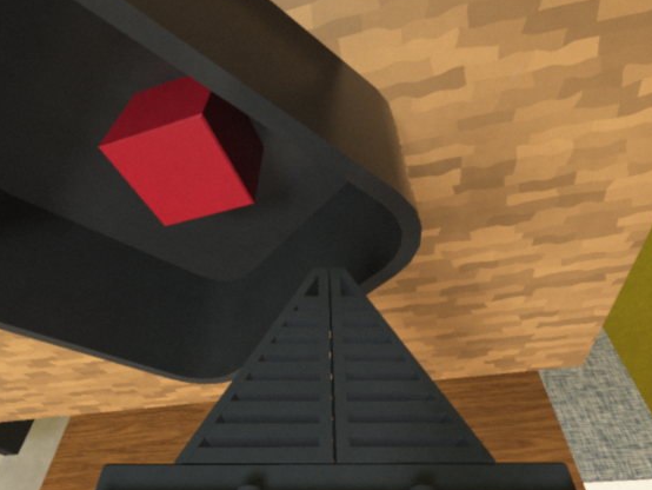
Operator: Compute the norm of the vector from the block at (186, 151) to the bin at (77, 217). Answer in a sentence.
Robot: That's roughly 137 millimeters.
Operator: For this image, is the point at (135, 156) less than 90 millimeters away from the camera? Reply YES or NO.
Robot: NO
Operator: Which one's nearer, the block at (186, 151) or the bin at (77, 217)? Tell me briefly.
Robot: The block, it seems.
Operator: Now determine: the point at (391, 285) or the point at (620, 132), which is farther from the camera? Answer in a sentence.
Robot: The point at (391, 285) is further.
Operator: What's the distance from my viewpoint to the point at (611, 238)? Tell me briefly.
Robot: About 275 millimeters from the camera.
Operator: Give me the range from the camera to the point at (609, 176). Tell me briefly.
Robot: Approximately 236 millimeters.
